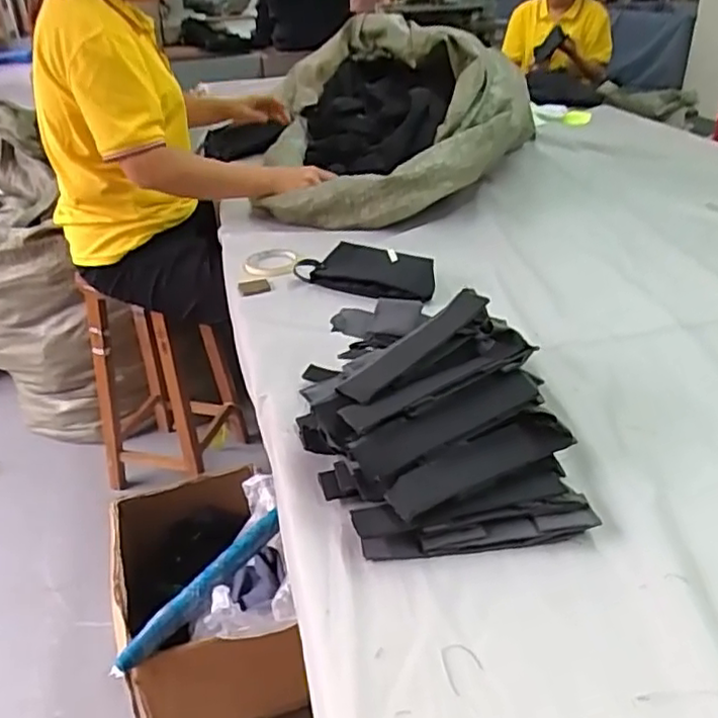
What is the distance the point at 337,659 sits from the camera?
48.3cm

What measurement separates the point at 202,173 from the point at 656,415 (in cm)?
89.5

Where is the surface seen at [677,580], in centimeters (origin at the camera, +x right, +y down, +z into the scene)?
(24.6, 17.2, 51.4)

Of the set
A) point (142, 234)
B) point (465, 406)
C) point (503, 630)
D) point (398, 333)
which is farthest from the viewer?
point (142, 234)

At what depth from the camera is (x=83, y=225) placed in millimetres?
1341

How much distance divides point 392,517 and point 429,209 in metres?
0.78

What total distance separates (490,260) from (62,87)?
82.4cm

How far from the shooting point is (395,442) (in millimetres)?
587

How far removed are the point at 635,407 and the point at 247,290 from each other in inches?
23.26

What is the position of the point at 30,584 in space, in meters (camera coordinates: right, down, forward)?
(-0.761, 0.522, 1.539)

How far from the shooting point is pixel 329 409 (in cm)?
62.6

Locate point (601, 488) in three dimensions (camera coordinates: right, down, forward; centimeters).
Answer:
(22.5, 12.1, 61.5)

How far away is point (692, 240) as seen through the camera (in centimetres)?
121.9

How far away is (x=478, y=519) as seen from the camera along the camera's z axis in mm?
553

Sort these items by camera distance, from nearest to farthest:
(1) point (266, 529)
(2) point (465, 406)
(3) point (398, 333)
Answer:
(2) point (465, 406), (3) point (398, 333), (1) point (266, 529)

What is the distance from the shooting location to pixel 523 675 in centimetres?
45.7

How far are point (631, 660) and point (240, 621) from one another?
68.3cm

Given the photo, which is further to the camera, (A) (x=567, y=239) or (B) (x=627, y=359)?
(A) (x=567, y=239)

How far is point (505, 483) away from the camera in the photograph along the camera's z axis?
1.891ft

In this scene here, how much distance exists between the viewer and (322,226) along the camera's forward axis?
3.996 feet

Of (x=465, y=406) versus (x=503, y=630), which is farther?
(x=465, y=406)

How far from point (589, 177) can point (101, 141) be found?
1.00m
